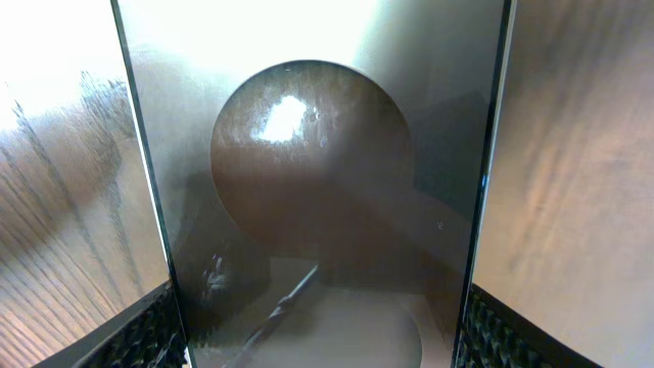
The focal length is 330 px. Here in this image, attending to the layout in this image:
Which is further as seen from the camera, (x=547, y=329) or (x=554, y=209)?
(x=547, y=329)

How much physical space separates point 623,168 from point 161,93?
0.293 m

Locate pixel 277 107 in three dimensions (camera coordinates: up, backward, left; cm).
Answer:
(1.8, -7.6, 1.2)

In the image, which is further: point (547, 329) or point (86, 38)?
point (547, 329)

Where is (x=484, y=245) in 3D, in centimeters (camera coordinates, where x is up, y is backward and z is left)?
(-4.6, -24.8, -11.7)

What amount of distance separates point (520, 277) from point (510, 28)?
0.207 m

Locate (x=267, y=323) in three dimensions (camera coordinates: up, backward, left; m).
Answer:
(-0.038, -0.091, 0.017)

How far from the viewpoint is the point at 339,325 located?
9.0cm

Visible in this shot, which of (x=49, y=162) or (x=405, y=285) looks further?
(x=49, y=162)

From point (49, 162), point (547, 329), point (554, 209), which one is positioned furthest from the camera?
point (547, 329)

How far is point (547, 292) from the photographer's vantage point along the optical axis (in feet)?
0.980

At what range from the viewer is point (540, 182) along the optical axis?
0.736 ft

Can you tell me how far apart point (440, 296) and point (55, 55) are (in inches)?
6.74

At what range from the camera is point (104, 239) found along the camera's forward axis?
0.184 metres

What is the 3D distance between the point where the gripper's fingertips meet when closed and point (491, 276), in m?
0.223

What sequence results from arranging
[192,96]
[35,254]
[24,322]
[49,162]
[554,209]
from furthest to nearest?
[554,209] → [24,322] → [35,254] → [49,162] → [192,96]

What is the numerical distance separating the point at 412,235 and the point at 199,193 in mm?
55

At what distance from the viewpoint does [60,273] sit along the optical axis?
0.190 m

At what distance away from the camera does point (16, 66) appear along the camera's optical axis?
13.4cm

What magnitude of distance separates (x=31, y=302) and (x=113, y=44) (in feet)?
0.549

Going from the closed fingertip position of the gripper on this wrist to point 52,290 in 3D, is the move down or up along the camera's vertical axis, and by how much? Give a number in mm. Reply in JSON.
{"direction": "down", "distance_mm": 30}

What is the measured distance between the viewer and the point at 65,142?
153mm

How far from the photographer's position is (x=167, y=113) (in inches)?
3.07

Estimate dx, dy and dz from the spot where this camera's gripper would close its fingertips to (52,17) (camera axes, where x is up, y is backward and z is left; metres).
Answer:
(0.099, -0.033, 0.107)

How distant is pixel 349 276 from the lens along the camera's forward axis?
0.285 ft

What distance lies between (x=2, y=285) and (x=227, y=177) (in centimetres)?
20.1

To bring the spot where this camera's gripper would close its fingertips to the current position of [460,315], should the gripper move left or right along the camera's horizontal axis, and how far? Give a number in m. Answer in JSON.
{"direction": "right", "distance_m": 0.037}
